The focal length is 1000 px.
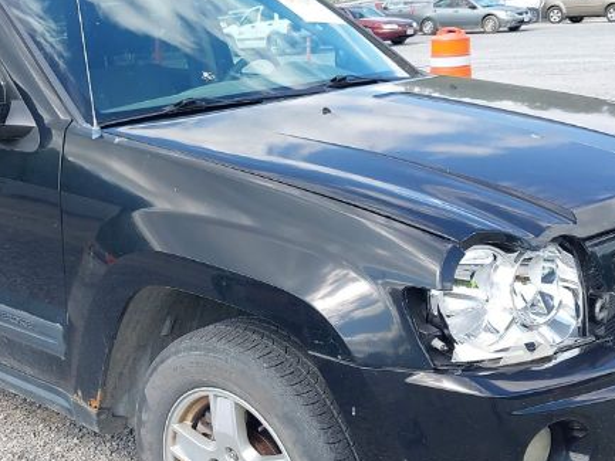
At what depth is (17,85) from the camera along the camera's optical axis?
319cm

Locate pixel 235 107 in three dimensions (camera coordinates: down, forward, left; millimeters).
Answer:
(-420, 3393, 248)

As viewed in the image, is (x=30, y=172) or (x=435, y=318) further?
(x=30, y=172)

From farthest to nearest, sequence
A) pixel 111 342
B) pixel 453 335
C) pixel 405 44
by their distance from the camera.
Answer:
pixel 405 44 → pixel 111 342 → pixel 453 335

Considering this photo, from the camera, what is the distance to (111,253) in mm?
2870

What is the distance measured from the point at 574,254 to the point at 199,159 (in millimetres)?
1027

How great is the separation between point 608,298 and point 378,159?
2.34 ft

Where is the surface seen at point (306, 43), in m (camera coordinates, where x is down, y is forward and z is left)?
(-0.76, 4.07, 0.01)

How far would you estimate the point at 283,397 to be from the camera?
2502 millimetres

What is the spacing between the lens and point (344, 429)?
2458mm

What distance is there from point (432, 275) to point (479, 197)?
359mm

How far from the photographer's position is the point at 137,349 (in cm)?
304

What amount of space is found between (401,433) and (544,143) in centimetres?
115

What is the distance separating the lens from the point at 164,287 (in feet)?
9.15

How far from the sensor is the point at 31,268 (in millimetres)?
3198

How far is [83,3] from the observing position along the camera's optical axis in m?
3.52

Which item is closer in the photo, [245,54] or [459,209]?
[459,209]

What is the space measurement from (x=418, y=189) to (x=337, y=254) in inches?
12.8

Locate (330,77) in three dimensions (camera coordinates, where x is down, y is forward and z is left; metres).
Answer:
(-0.59, 3.89, -0.08)

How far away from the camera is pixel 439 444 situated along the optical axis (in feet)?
7.63

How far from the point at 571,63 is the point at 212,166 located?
17.4m

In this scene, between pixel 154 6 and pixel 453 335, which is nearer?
pixel 453 335

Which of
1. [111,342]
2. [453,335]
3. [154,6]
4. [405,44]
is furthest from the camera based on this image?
[405,44]
